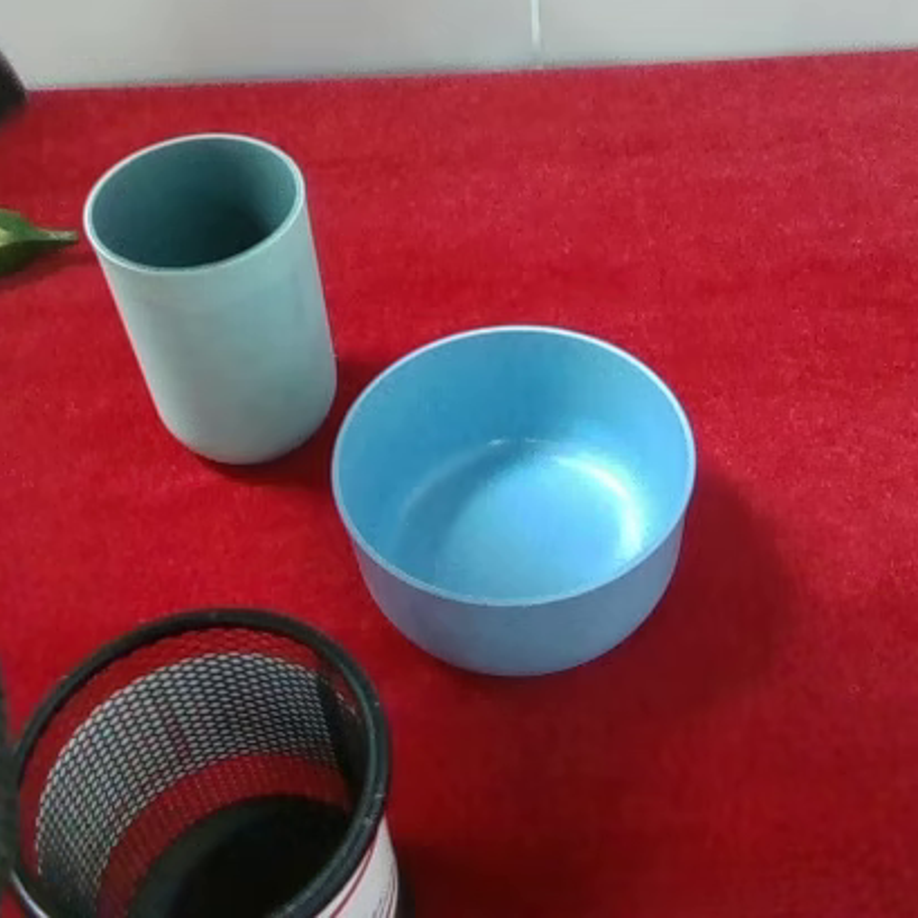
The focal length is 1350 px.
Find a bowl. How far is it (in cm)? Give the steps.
Position in the image: (515, 492)
Edge pixels: (513, 326), (513, 674)
Span in the image = 674 − 326 = 348 px
Real span ≈ 11.0 cm
Depth = focal length × real span ÷ span in the image = 1350 × 11.0 ÷ 348 = 42.7 cm
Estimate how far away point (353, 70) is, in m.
0.648
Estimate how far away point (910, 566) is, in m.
0.420
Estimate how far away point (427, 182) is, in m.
0.579
